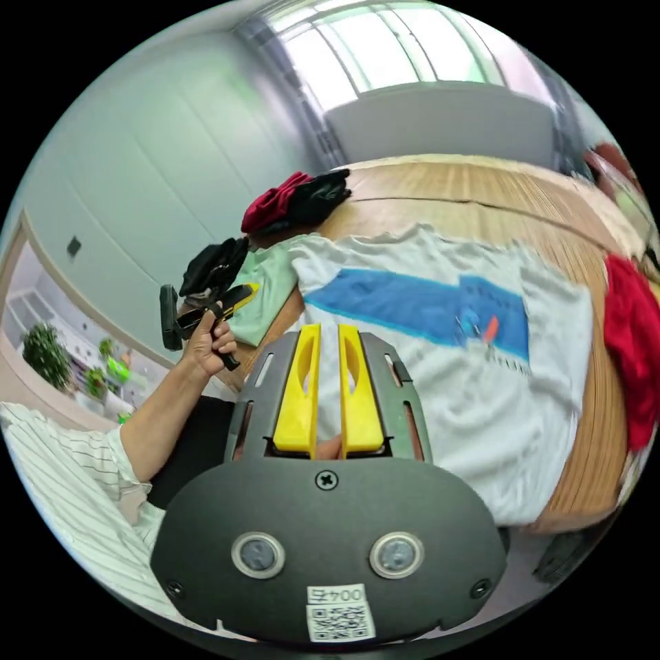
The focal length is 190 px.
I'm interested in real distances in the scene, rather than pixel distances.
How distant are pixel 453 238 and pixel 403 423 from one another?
584 millimetres

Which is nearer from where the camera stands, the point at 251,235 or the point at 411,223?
the point at 411,223

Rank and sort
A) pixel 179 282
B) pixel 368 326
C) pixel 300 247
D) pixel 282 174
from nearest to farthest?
pixel 368 326, pixel 300 247, pixel 179 282, pixel 282 174

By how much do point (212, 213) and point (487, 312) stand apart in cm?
209.6

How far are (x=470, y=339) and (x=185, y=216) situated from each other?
2.064 metres

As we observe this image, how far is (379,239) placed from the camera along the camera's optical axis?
0.525 metres

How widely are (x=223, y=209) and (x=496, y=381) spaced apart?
86.63 inches

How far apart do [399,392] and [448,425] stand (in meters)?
0.252

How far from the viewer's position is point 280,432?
6.2 centimetres

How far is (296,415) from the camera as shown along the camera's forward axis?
0.221 ft

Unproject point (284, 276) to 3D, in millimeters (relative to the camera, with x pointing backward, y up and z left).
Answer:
(-608, 188, 134)

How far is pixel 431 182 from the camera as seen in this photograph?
0.671m

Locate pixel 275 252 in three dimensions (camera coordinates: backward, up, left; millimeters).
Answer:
(-720, 327, 203)

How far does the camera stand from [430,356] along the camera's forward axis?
31.2 cm

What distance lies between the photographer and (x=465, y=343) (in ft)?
0.967

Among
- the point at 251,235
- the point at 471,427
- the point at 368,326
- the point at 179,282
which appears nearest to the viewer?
the point at 471,427

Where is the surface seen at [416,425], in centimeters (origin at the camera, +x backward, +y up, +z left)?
(-6.2, -3.4, -3.4)

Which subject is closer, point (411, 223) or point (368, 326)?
point (368, 326)

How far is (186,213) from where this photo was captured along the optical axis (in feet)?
4.059

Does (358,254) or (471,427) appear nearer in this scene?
(471,427)

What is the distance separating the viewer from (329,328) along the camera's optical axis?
413 millimetres

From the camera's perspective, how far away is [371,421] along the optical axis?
2.55 inches

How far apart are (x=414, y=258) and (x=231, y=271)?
2.204 feet
